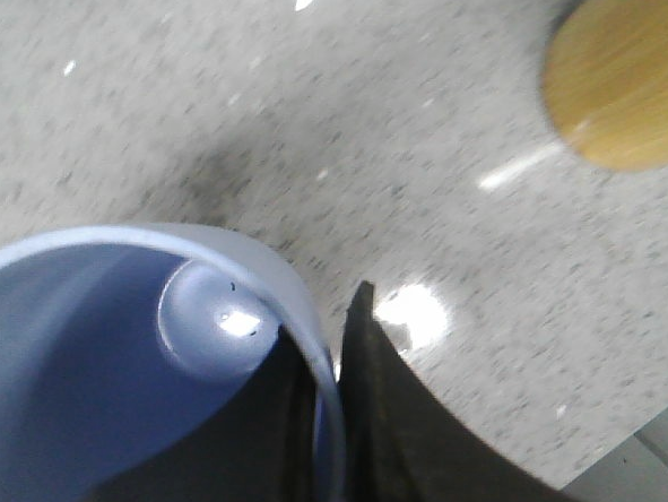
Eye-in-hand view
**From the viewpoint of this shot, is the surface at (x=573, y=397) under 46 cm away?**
yes

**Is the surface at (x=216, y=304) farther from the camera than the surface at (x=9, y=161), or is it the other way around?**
the surface at (x=9, y=161)

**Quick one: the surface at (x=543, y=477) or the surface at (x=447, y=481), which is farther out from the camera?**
the surface at (x=543, y=477)

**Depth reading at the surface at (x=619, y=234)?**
approximately 25.0 cm

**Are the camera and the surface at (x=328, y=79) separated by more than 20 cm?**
yes

